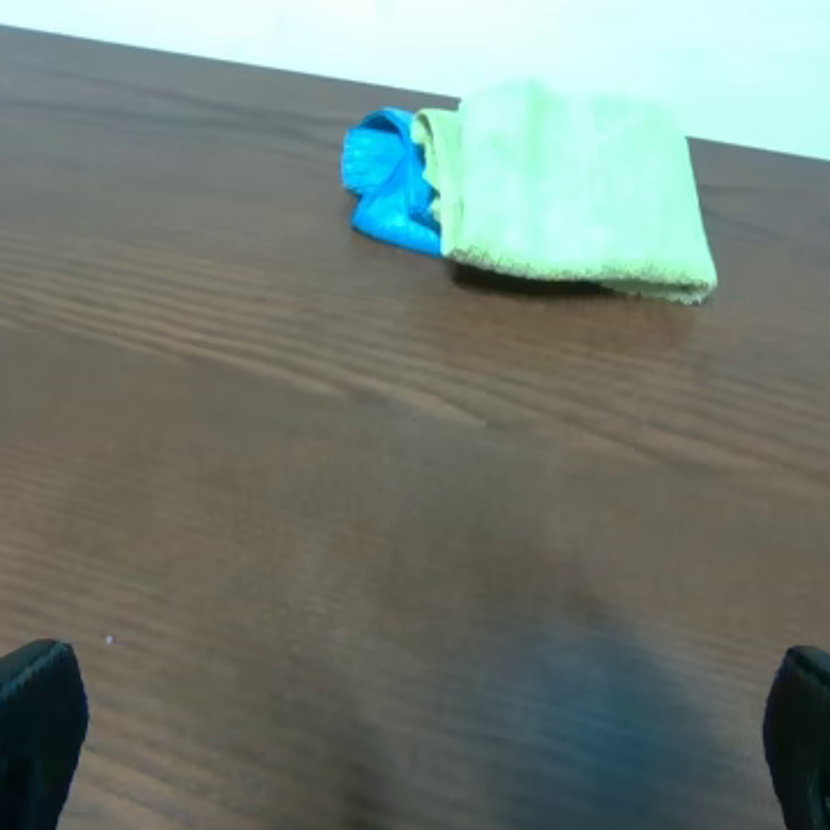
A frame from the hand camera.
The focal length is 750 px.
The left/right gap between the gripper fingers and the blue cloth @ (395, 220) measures 1.3 cm left.
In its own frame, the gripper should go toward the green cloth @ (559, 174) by 7.1 cm right and 1.5 cm up.
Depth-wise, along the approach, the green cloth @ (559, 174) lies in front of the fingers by 32.6 cm.
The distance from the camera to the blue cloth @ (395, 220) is 41.4 cm.
